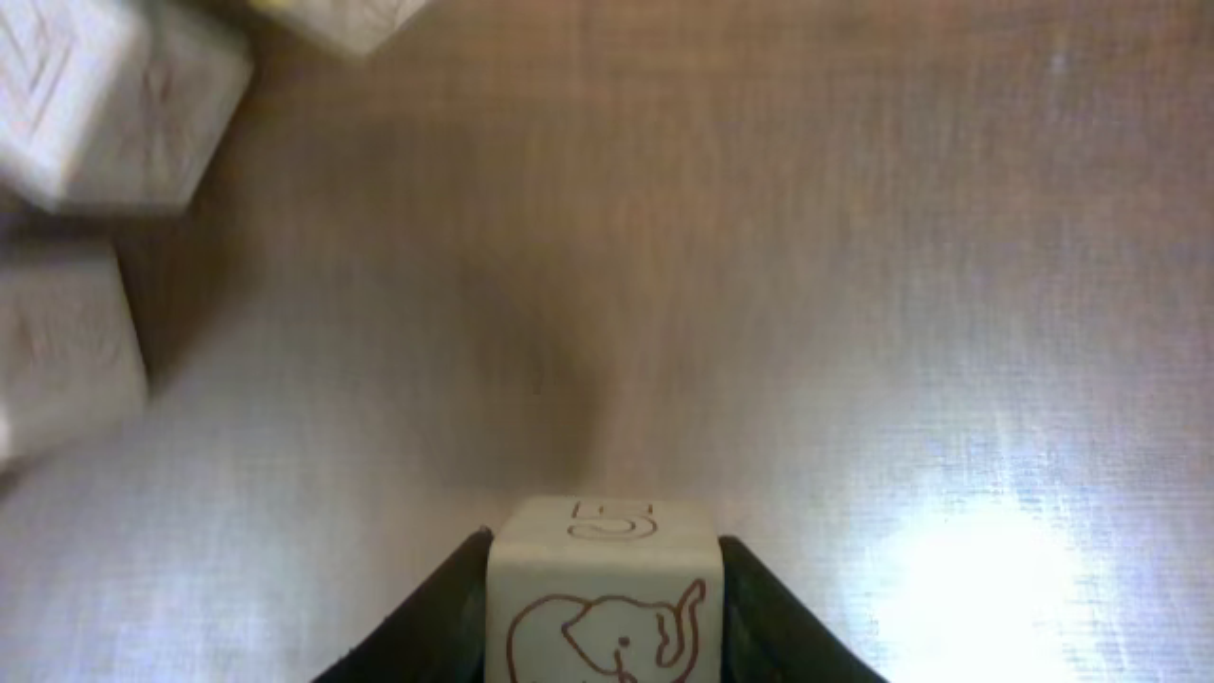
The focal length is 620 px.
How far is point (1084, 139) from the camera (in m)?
0.11
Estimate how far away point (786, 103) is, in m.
0.11
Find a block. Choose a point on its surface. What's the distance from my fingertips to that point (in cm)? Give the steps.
Where the fingertips would meet: at (600, 566), depth ≈ 9.5 cm
Block: at (604, 609), depth ≈ 7.9 cm
Ahead = object depth - fingertip depth = 7.9 - 9.5 = -1.6 cm
Right of the fingertips ≈ 0.1 cm
Down from the fingertips ≈ 0.0 cm
Total distance = √(ahead² + right² + down²) = √((-1.6)² + 0.1² + 0.0²) = 1.6 cm
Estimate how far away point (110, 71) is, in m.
0.09
